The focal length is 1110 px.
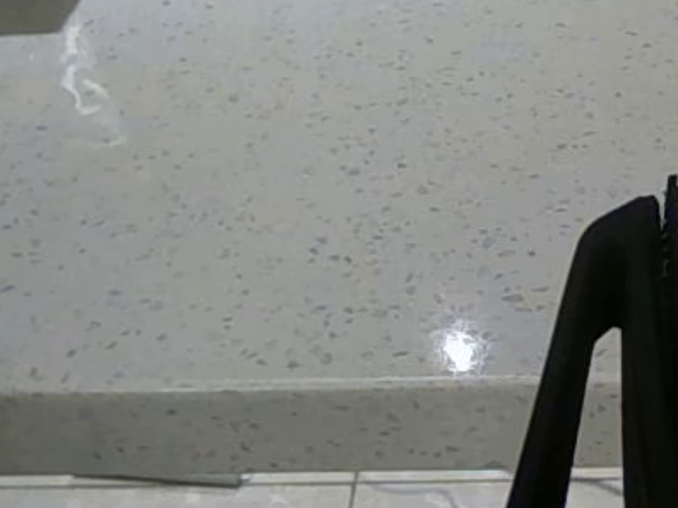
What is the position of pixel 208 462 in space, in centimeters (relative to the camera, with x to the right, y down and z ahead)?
(-3.3, 5.6, 31.4)

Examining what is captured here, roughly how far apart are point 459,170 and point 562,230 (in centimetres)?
4.4

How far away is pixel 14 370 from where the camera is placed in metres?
0.319

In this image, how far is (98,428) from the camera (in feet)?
1.021

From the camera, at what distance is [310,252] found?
33.2 cm

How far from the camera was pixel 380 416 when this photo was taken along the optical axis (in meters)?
0.290

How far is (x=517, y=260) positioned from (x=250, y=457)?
0.298ft

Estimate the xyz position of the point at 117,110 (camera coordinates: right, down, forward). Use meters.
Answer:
(-0.073, -0.050, 0.407)

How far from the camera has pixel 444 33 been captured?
16.00 inches

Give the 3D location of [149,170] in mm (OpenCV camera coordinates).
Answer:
(-58, -27, 377)

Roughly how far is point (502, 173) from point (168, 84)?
136 mm

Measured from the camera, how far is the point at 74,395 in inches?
12.12

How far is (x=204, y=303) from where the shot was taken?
1.065 feet

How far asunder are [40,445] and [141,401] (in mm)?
35

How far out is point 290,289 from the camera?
1.054ft

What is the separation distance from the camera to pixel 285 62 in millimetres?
411
